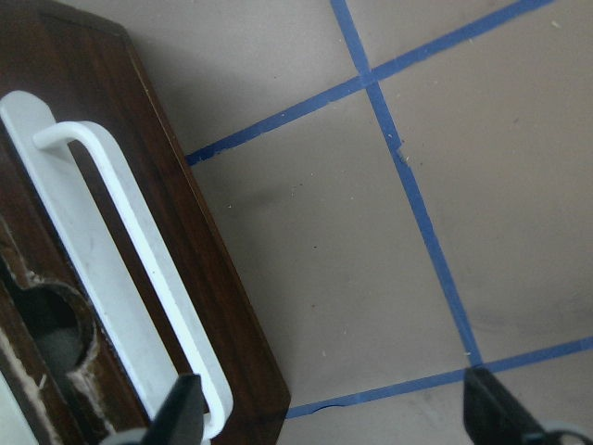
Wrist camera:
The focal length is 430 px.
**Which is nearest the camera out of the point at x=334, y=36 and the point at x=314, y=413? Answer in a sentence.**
Of the point at x=334, y=36 and the point at x=314, y=413, the one in front from the camera's view is the point at x=334, y=36.

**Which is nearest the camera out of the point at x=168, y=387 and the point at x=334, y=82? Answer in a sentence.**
Of the point at x=168, y=387 and the point at x=334, y=82, the one in front from the camera's view is the point at x=168, y=387.

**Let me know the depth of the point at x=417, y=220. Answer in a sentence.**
The point at x=417, y=220 appears at a camera distance of 33.0 centimeters.

